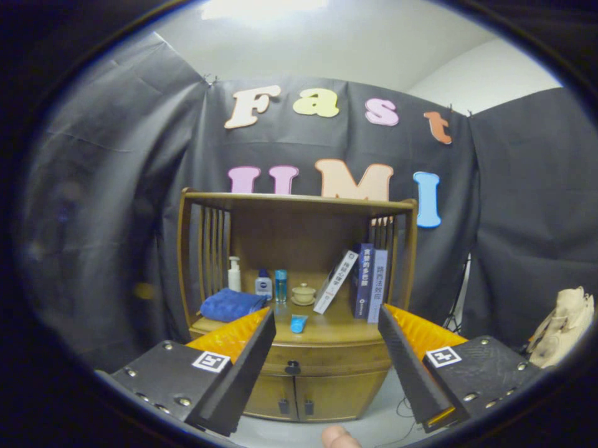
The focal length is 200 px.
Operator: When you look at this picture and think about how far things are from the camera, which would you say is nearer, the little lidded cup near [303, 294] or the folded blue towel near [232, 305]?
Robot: The folded blue towel.
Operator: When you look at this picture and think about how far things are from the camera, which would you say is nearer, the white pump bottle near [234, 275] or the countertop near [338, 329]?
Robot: The countertop.
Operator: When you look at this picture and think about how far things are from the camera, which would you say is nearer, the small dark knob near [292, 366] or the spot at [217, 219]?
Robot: The small dark knob near [292, 366].
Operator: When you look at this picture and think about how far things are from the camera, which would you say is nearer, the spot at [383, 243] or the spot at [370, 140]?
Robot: The spot at [383, 243].
